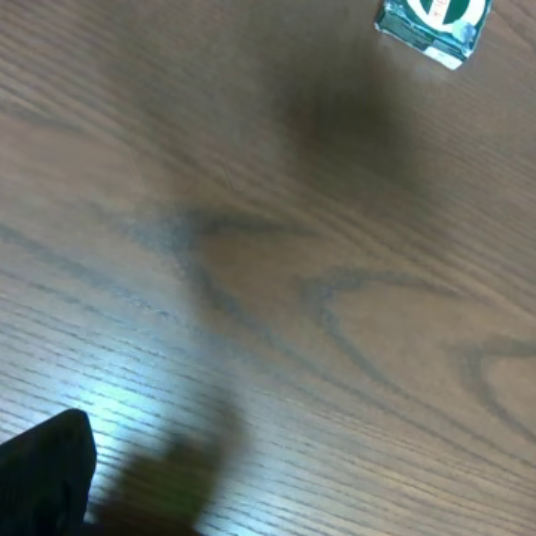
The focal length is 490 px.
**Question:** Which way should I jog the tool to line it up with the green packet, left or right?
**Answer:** Right.

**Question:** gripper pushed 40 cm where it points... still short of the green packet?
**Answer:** No.

